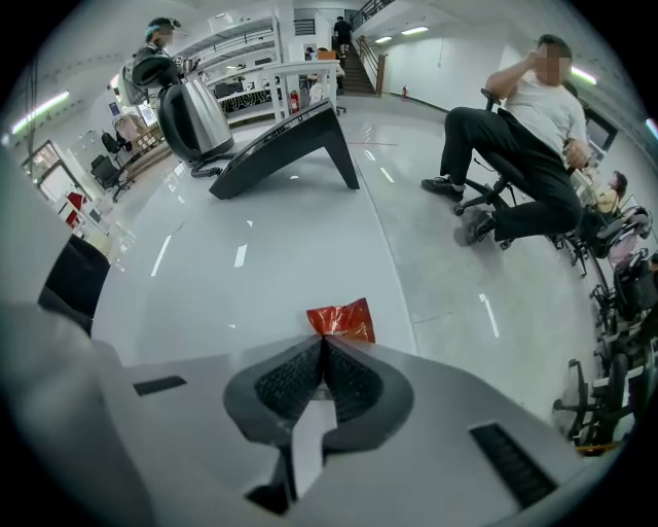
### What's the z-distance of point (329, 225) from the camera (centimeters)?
17.9 centimeters

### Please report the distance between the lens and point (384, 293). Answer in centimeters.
13.7 centimeters

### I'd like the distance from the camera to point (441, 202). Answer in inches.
33.5 inches

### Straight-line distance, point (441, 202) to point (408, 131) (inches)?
70.7 inches

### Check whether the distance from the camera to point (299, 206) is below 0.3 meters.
yep

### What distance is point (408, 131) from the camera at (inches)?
67.9 inches

